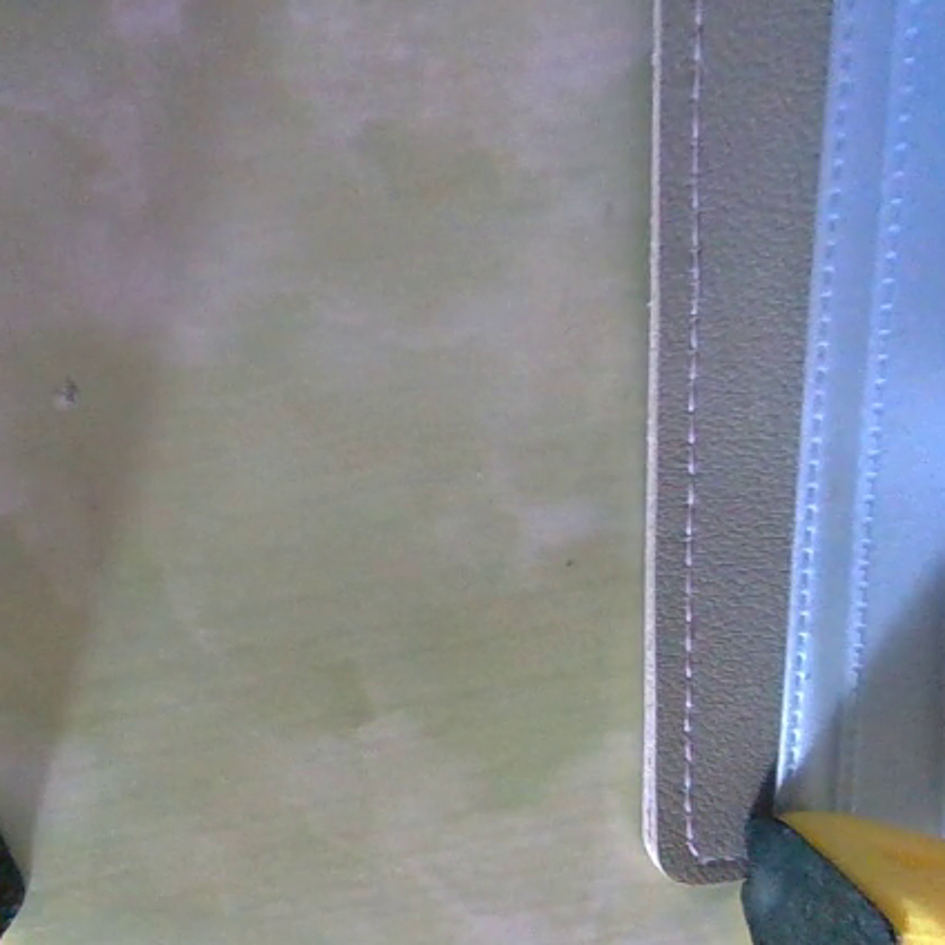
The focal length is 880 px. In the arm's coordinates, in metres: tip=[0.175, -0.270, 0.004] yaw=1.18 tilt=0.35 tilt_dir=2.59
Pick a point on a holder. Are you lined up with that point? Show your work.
Holder: at (736, 440)
Where the gripper would land: (377, 799)
Error right in the picture ≈ 0.032 m
Error up in the picture ≈ 0.039 m
Picture right, in the arm's axes = (cos(yaw), sin(yaw)) = (cos(1.18), sin(1.18)) = (0.381, 0.925)
Picture up, in the arm's axes = (-sin(yaw), cos(yaw)) = (-0.925, 0.381)
Move = error right · picture right + error up · picture up = 0.032 · (0.381, 0.925) + 0.039 · (-0.925, 0.381) = (-0.024, 0.044) m
Target = tip + move = (0.175, -0.270) + (-0.024, 0.044) = (0.151, -0.226) m
Length of the move = √((-0.024)² + 0.044²) = 0.050 m
Lined up (within 0.02 m)? 0.050 ≥ 0.02, so no
